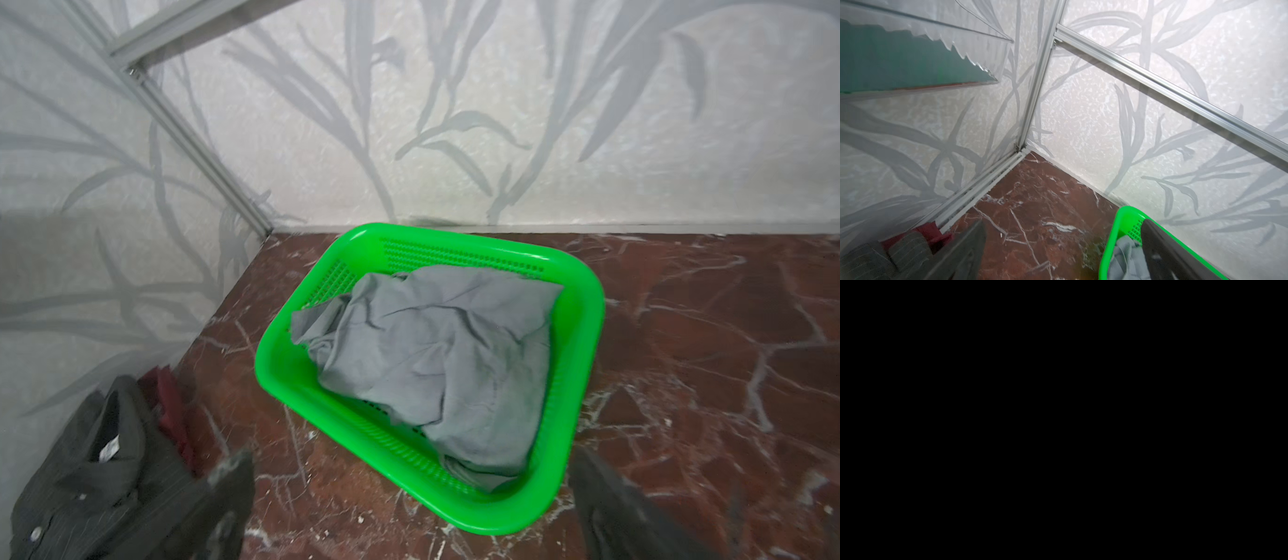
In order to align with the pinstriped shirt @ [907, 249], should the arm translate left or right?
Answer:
left
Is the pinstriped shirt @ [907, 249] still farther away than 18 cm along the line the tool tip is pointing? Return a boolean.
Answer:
false
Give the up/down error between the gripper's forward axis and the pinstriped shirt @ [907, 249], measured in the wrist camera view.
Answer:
down: 15.9 cm
